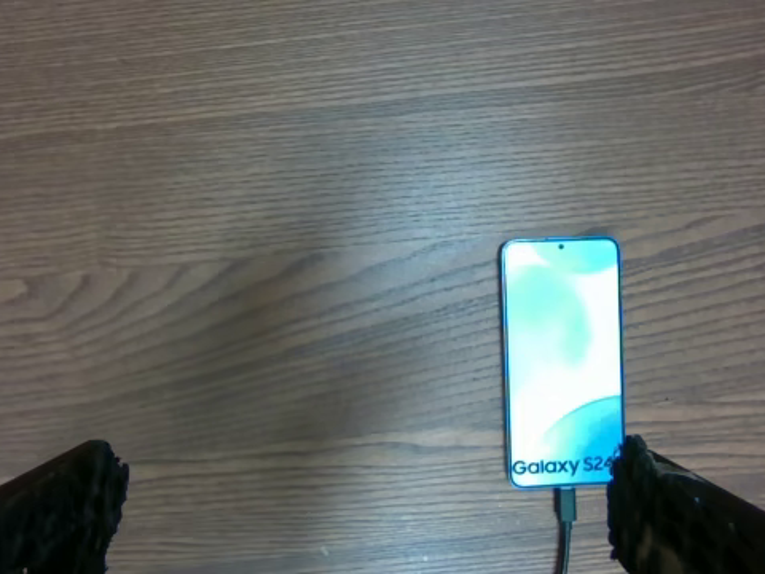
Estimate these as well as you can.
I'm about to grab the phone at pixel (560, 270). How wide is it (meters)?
0.073 meters.
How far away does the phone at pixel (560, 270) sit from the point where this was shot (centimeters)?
32.5 centimeters.
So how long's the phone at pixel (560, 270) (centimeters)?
15.7 centimeters.
